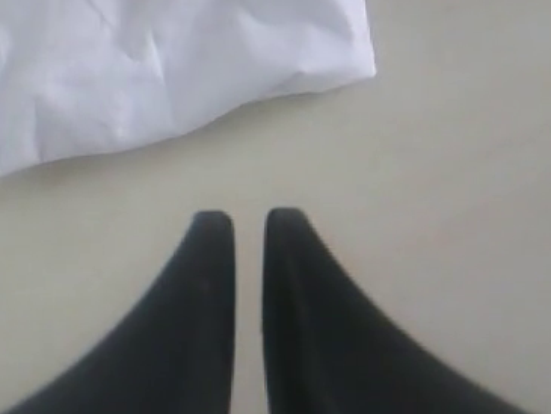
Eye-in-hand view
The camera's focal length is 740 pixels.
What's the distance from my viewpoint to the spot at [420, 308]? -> About 37.7 centimeters.
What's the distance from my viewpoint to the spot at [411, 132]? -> About 39.5 centimeters.
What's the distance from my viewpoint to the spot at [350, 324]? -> About 8.8 centimeters.
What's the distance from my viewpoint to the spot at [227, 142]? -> About 39.4 centimeters.
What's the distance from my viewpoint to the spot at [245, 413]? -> About 36.3 centimeters.
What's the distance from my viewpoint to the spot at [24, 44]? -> About 39.6 centimeters.
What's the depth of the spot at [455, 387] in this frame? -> About 7.4 centimeters.
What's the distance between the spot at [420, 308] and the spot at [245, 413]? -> About 9.8 centimeters.
